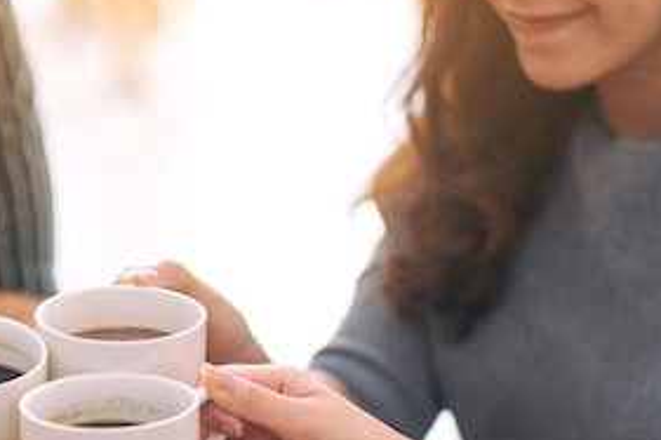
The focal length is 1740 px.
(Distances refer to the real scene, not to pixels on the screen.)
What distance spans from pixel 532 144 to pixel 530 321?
17 centimetres

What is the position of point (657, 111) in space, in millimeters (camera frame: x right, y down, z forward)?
(280, -93, 1530)

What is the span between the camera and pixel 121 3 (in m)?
4.81

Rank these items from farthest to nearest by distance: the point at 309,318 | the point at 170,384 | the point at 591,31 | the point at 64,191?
the point at 64,191, the point at 309,318, the point at 591,31, the point at 170,384

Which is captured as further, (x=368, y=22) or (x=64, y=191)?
(x=368, y=22)

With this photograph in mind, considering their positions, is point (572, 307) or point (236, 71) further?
point (236, 71)

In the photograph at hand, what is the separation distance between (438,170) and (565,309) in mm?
183

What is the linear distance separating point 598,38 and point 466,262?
0.79 feet

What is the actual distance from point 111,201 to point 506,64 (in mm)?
2436

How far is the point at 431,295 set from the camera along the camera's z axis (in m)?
1.56

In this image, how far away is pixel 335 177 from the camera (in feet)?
13.5

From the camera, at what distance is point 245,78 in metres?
4.73

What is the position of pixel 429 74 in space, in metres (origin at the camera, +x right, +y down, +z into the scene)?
(0.09, -0.13, 1.60)

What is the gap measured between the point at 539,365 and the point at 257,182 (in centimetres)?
257

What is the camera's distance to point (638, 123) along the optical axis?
5.06 feet

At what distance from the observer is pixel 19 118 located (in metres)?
1.81

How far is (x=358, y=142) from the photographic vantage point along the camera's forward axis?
4315 mm

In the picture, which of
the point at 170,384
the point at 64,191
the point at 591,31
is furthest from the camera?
the point at 64,191

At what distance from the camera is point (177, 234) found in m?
3.77

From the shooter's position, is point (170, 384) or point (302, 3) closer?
point (170, 384)

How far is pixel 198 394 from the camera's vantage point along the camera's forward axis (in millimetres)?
982

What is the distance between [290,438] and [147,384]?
11 cm

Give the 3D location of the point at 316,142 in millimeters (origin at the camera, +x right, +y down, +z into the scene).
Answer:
(-35, -191, 4309)
